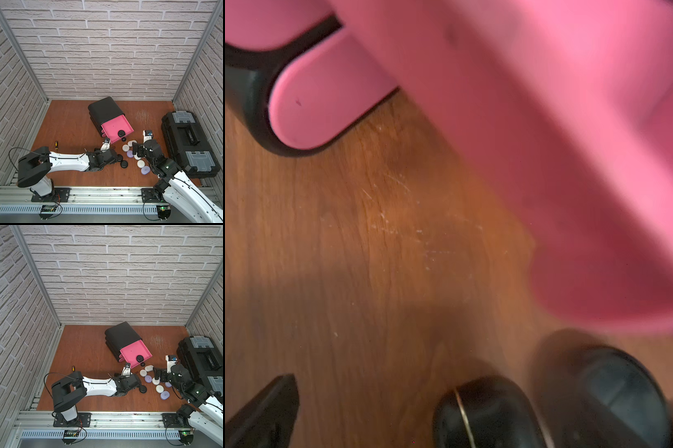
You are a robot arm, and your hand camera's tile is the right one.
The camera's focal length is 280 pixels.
In the photo, the black case at 481,424 is found to the right of the gripper.
To bring the jaws onto the black case at 481,424 vertically in the wrist view, the gripper should travel 0.035 m down.
For the fingertips to be even with the black case at 481,424, the arm must advance 0.006 m.
